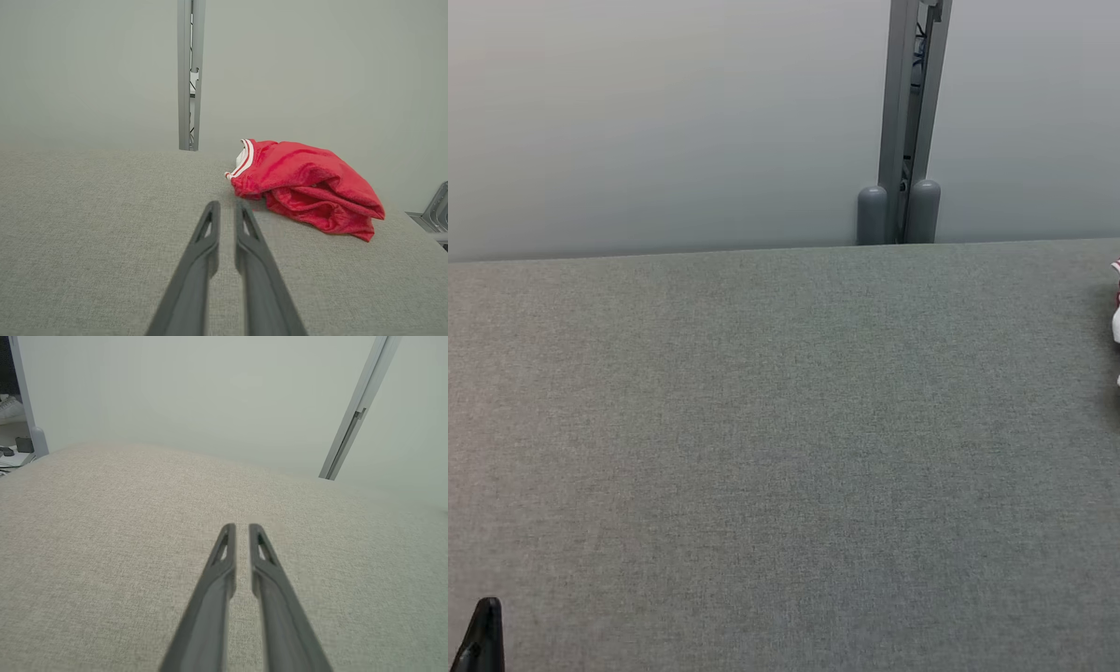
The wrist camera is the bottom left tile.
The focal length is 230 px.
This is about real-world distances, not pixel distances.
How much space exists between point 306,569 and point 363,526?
0.151 meters

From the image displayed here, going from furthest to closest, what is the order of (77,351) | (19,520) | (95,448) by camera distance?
(77,351)
(95,448)
(19,520)

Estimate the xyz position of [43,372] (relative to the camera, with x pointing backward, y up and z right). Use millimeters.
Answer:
(-717, 390, -534)

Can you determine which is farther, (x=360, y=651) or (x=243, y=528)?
(x=243, y=528)

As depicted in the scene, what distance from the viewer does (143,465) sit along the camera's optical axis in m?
0.392

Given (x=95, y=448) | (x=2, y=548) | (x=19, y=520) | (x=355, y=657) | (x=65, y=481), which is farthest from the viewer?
(x=95, y=448)

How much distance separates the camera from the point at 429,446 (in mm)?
706

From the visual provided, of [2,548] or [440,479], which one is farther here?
[440,479]

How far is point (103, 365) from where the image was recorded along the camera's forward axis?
2.272 feet

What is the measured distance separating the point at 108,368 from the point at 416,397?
3.027ft

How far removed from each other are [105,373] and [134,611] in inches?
29.59

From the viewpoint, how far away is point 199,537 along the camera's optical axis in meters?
0.253

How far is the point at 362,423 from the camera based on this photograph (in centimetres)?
70.3

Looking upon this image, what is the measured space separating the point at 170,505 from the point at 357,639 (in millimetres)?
244

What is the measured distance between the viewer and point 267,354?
63.3 cm

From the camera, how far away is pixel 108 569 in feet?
0.682

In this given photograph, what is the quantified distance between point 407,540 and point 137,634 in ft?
1.180

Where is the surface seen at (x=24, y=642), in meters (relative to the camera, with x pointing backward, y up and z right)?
(-0.156, -0.094, -0.135)

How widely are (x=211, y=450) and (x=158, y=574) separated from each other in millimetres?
630

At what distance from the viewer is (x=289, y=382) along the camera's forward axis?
662mm

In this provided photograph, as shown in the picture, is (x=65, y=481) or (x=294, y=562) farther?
(x=65, y=481)

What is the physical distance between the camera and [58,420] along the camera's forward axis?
79.5 cm

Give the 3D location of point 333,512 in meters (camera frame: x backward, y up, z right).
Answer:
(-0.342, -0.012, 0.170)
